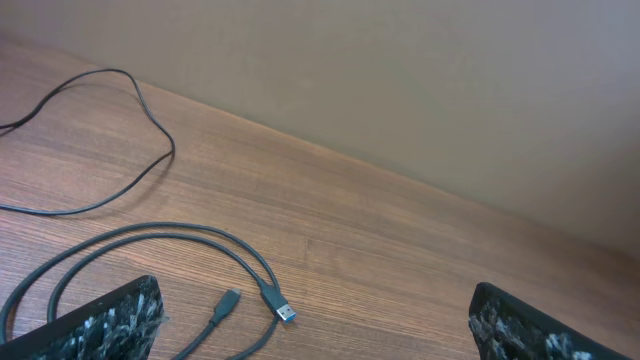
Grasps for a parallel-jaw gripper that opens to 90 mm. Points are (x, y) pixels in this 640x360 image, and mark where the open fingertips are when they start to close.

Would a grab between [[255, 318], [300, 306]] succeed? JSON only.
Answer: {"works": true}

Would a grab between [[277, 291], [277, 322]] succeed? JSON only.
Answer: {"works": false, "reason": "slips"}

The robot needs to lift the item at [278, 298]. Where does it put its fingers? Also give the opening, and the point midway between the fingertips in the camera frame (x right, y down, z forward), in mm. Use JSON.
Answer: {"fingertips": [[261, 312], [291, 300]], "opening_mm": 33, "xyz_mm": [-39, 113, 292]}

